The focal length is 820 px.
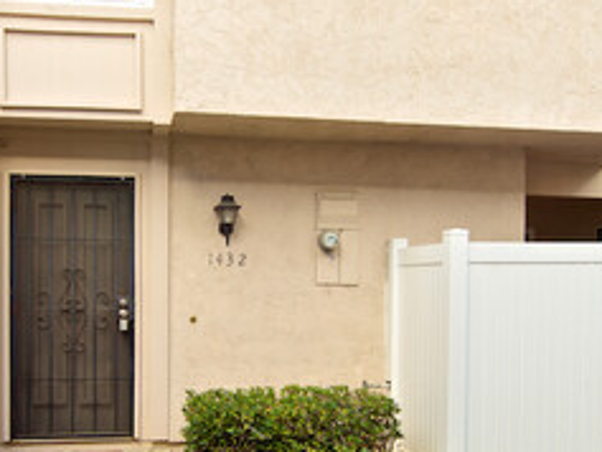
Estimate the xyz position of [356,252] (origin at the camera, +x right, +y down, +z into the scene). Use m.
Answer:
(0.52, 0.25, 7.97)

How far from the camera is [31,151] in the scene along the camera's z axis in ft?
24.3

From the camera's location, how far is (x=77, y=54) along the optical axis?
277 inches

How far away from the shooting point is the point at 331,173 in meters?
7.97

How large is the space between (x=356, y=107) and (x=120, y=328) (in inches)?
116

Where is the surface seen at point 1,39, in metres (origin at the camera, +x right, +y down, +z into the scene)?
(-2.58, -1.60, 6.90)

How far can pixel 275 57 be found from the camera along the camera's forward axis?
6767mm

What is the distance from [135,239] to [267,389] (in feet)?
6.17

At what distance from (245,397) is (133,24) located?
132 inches

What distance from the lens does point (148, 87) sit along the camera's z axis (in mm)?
7094

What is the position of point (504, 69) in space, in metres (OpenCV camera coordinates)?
(1.76, -1.37, 7.26)

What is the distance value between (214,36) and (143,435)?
3652 mm

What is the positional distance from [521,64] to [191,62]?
290 cm

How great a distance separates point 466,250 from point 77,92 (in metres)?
3.53

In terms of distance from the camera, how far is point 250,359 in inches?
304

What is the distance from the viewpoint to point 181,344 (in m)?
7.56

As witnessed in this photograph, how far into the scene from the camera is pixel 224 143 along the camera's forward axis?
773cm

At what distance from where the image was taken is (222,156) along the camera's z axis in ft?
25.4
